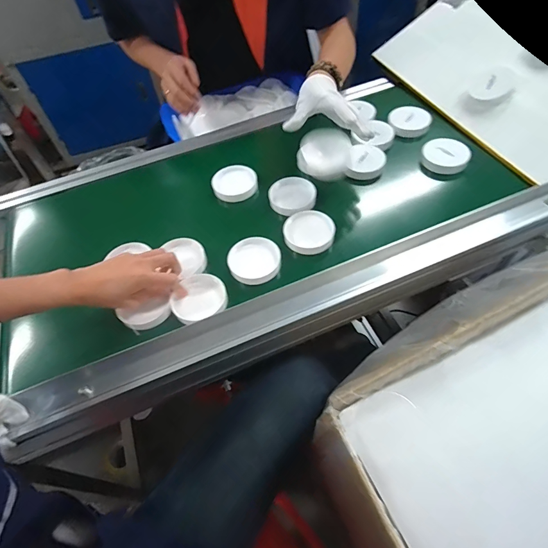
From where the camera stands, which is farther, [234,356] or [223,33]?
[223,33]

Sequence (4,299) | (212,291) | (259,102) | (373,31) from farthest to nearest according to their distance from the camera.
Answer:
(373,31), (259,102), (212,291), (4,299)

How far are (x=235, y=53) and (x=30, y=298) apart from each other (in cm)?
70.6

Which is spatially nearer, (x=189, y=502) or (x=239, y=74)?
(x=189, y=502)

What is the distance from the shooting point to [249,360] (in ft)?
1.720

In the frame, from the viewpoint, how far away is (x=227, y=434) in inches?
20.01

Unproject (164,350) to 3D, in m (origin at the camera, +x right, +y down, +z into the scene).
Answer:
(-0.145, 0.101, 0.474)

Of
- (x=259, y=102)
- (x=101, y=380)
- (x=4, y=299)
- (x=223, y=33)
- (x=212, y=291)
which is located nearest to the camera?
(x=4, y=299)

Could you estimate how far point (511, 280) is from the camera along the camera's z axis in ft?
1.528

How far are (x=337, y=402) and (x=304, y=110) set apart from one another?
1.531ft

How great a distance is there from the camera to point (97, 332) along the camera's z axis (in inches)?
20.22

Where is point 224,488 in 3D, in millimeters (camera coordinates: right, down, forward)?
(-65, 281, 470)

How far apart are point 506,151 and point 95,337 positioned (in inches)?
29.64

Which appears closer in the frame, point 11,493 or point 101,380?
point 11,493

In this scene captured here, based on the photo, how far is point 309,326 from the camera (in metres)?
0.515

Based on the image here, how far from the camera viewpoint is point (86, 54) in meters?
1.546

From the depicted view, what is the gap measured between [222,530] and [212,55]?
90.8 cm

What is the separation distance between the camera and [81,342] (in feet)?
1.669

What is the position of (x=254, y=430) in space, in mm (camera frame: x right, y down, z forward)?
(-27, 219, 501)

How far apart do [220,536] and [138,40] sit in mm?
1019

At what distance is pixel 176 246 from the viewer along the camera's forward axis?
57.2 centimetres

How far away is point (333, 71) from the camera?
2.153 feet

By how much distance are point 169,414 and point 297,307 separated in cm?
88.3
